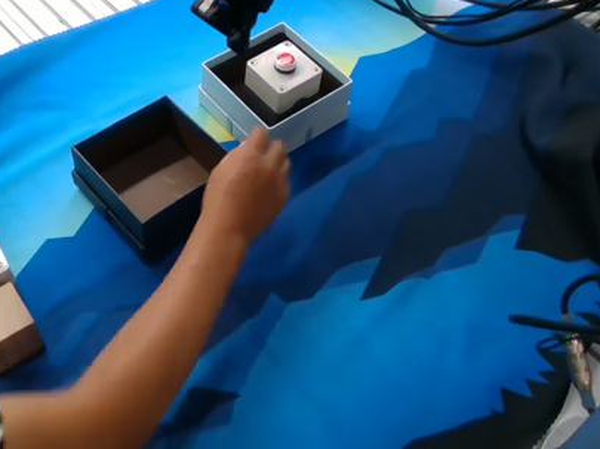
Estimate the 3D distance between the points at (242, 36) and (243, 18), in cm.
2.7
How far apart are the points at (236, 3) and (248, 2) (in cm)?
1.2
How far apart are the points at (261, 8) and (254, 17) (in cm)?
1.3
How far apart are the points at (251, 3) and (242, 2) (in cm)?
2.8
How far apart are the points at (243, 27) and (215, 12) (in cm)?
6.4
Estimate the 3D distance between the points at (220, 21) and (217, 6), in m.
0.016
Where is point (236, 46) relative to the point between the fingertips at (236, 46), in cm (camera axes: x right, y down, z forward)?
0.0, 0.3, -1.4
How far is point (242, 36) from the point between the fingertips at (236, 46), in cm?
2.9
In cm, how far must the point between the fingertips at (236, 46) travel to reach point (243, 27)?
4.3
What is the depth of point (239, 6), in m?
0.692
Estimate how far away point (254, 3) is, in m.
0.706
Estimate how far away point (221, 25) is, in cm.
69.1
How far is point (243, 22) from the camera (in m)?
0.718
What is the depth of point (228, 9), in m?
0.719
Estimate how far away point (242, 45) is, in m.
0.748
